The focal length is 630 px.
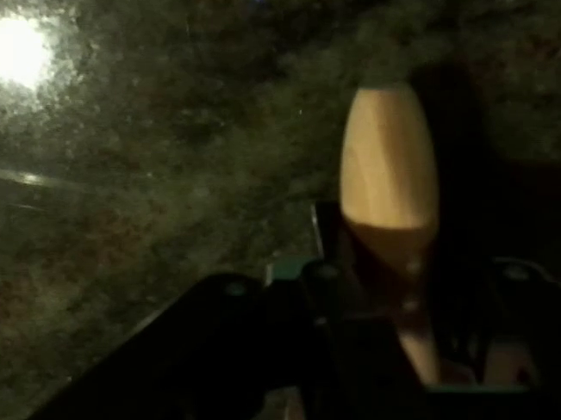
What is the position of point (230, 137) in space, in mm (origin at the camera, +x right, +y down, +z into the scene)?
(-15, -22, 185)

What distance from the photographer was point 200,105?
18.3cm

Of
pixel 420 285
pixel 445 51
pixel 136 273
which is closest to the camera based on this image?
pixel 420 285

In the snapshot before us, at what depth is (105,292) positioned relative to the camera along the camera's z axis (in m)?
0.20

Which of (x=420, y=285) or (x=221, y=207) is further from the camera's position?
(x=221, y=207)

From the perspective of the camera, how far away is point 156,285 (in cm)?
20.2

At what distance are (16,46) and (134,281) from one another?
7.9cm

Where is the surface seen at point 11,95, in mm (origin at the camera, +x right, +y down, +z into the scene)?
(-80, -34, 185)

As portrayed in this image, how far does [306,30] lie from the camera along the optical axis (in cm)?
17.5

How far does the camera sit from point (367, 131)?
14.9 centimetres

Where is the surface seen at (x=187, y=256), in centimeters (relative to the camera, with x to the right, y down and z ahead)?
(-2.9, 1.4, 19.8)

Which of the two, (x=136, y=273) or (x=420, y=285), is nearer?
(x=420, y=285)

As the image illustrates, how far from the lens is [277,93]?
181 mm

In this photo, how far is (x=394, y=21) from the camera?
0.566 feet

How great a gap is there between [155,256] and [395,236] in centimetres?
8.4

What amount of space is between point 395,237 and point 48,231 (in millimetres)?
112

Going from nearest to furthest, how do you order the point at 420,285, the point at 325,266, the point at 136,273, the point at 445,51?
1. the point at 325,266
2. the point at 420,285
3. the point at 445,51
4. the point at 136,273

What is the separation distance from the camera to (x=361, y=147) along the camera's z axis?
15.0cm

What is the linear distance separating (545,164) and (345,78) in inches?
2.46

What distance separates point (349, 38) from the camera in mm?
175

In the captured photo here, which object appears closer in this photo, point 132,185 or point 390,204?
point 390,204

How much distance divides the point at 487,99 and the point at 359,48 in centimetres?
3.9
